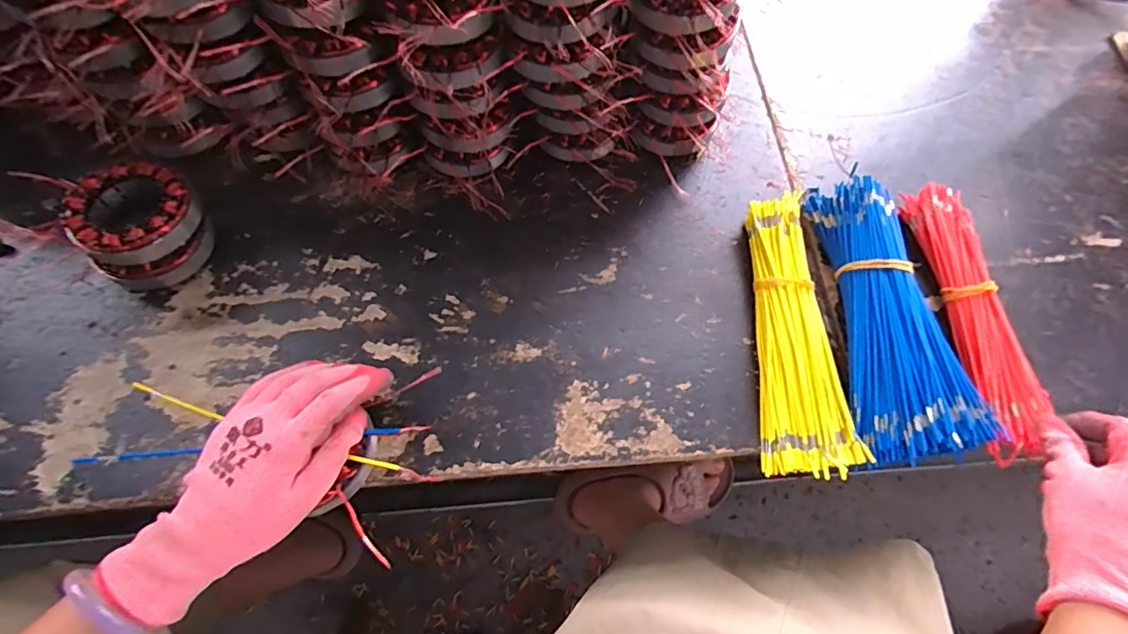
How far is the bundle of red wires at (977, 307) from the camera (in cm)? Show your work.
Opposite edges: (929, 183), (1031, 455)
True size: about 24.7 cm
Size in the image = sqrt((1031 - 929)^2 + (455 - 183)^2) = 290 px
Focal length: about 530 px
Depth = focal length * true size / size in the image = 530 * 24.7 / 290 = 45.1 cm
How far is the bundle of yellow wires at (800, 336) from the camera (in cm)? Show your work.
Opposite edges: (749, 203), (826, 480)
True size: about 24.2 cm
Size in the image = sqrt((826 - 749)^2 + (480 - 203)^2) = 288 px
Depth = focal length * true size / size in the image = 530 * 24.2 / 288 = 44.5 cm
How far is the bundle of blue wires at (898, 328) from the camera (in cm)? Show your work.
Opposite edges: (838, 183), (948, 454)
True size: about 24.5 cm
Size in the image = sqrt((948 - 838)^2 + (454 - 183)^2) = 292 px
Depth = focal length * true size / size in the image = 530 * 24.5 / 292 = 44.5 cm
